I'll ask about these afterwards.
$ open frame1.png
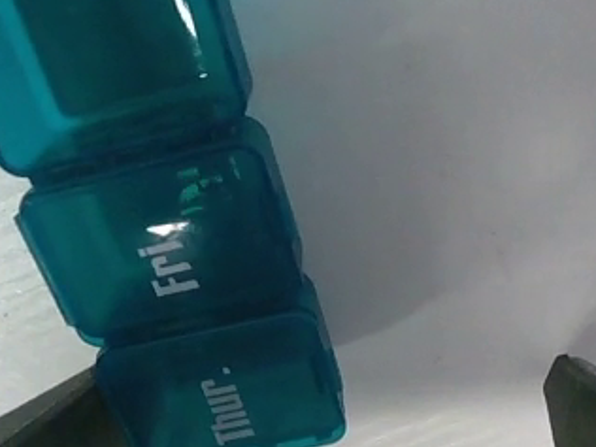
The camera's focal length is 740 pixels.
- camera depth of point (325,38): 123mm
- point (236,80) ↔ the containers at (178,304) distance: 35mm
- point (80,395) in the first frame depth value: 122mm
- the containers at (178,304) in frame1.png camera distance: 114mm
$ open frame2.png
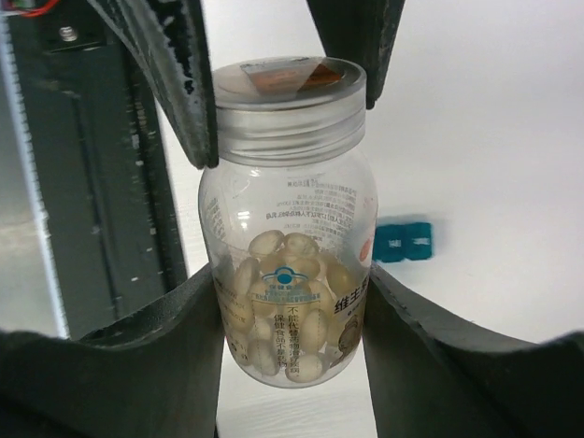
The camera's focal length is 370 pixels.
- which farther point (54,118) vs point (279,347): point (54,118)
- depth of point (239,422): 419mm
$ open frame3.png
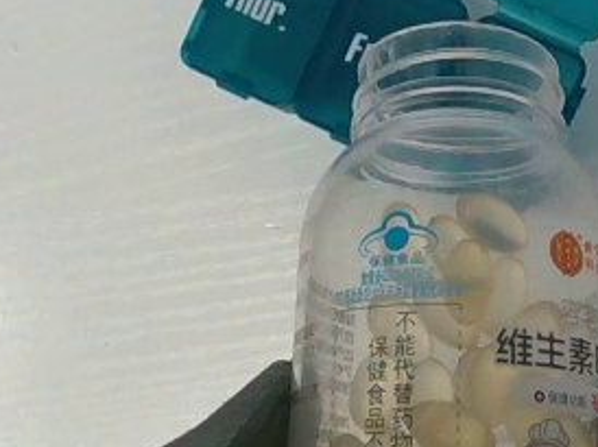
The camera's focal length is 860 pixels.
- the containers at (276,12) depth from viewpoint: 201mm
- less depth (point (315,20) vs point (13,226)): point (315,20)
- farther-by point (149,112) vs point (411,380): 126mm
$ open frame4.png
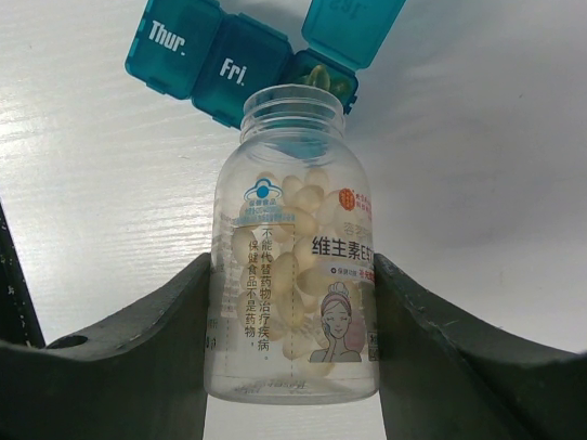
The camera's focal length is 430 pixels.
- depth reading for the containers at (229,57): 162mm
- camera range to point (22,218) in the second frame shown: 409mm
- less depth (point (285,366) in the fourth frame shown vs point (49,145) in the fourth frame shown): point (285,366) in the fourth frame shown
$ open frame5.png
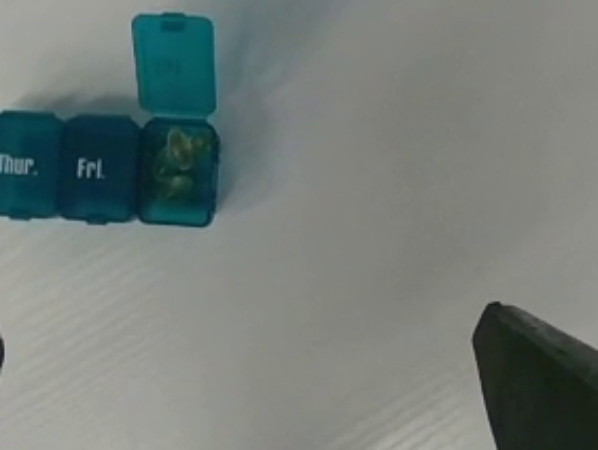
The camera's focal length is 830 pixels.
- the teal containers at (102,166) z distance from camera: 302mm
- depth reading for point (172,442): 320mm
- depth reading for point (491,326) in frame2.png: 406mm
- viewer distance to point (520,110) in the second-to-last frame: 177mm
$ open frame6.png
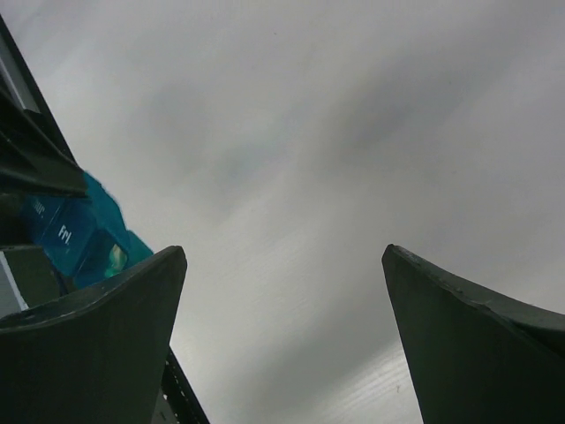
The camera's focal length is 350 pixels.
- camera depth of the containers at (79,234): 189mm
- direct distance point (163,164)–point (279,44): 169mm
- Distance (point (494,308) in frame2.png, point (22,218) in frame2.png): 540mm
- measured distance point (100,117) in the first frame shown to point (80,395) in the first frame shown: 47mm
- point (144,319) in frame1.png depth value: 115mm
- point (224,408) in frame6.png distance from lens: 327mm
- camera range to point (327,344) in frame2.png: 113mm
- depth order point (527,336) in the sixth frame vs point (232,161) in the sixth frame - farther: point (232,161) in the sixth frame
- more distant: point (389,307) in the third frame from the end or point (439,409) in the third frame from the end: point (389,307) in the third frame from the end
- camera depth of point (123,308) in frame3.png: 235mm
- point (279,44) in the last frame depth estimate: 332mm
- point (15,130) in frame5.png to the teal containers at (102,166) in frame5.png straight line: 36mm
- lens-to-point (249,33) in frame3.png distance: 202mm
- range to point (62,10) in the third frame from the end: 186mm
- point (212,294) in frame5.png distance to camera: 321mm
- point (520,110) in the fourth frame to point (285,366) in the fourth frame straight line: 147mm
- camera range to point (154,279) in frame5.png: 322mm
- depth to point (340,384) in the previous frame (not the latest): 319mm
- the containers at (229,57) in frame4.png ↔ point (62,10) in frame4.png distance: 88mm
